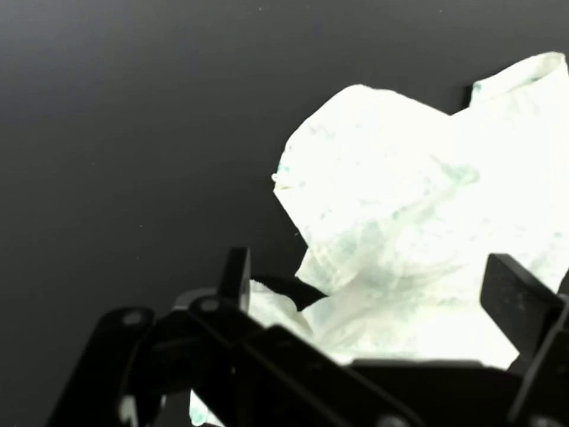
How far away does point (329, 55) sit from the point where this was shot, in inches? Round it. 9
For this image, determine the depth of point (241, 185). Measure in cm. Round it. 25
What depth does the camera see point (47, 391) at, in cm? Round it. 29
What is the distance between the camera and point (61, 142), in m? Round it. 0.24
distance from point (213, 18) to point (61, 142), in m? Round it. 0.11
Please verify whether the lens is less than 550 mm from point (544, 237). yes
